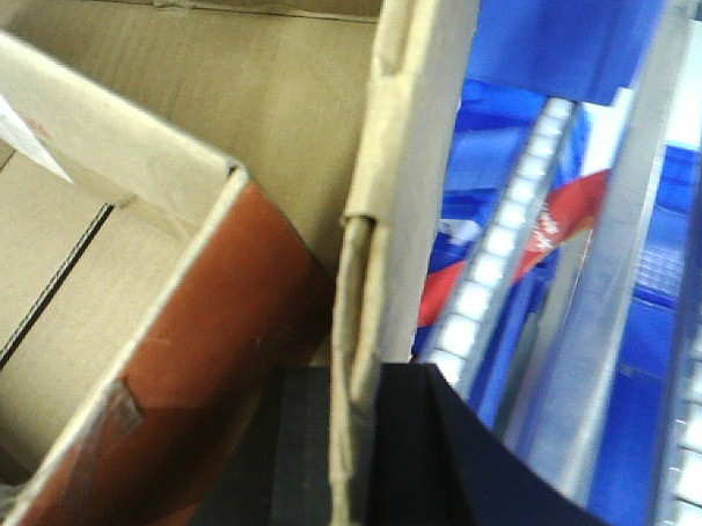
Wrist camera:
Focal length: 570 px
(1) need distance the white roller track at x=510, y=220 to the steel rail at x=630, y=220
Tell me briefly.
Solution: Best guess: 11 centimeters.
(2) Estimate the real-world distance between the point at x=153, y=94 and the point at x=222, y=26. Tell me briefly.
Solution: roughly 6 centimeters
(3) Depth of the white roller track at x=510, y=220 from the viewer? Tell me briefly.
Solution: 55 centimeters or so.
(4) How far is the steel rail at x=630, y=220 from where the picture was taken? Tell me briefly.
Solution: Somewhere near 48 centimeters.
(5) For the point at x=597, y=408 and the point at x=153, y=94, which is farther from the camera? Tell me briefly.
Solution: Probably the point at x=597, y=408.
